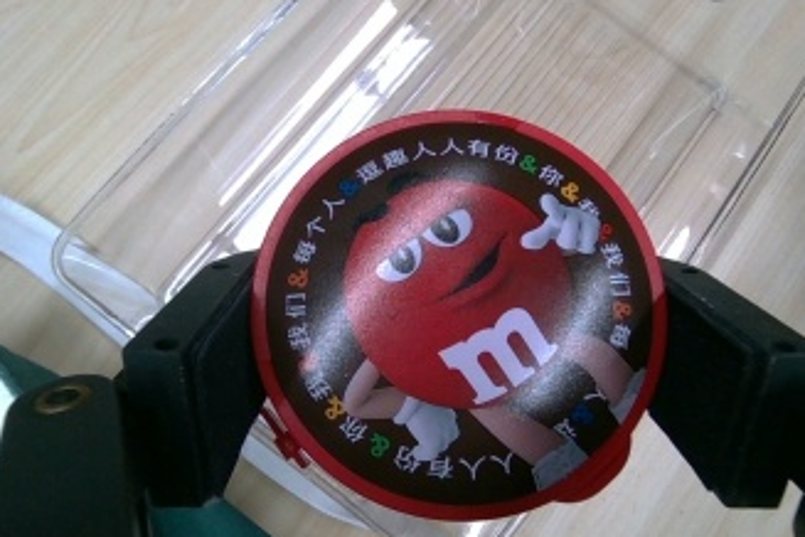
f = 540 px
- Does the round red candy tin located at (459, 318) measure less than 10 cm from side to side?
(A) No
(B) Yes
- (B)
- depth of the round red candy tin located at (459, 318)
(A) 8.3 cm
(B) 3.9 cm
(C) 37.4 cm
(D) 17.6 cm
- (A)
